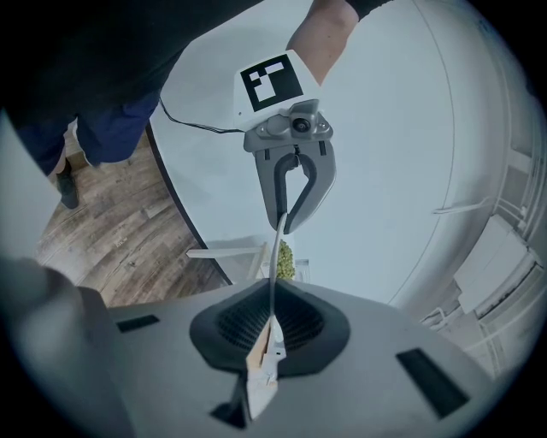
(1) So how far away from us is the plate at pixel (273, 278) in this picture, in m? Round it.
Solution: 0.11 meters
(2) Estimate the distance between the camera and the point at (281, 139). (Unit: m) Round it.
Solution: 0.12 meters
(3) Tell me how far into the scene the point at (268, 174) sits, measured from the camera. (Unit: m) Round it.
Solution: 0.14 meters
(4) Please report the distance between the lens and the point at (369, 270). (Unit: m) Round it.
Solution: 1.02 meters
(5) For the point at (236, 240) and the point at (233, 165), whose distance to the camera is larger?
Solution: the point at (236, 240)
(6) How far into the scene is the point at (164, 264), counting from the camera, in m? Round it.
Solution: 0.76 meters
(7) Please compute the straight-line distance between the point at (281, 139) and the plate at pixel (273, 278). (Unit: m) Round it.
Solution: 0.13 meters
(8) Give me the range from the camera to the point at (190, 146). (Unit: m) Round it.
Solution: 0.69 meters
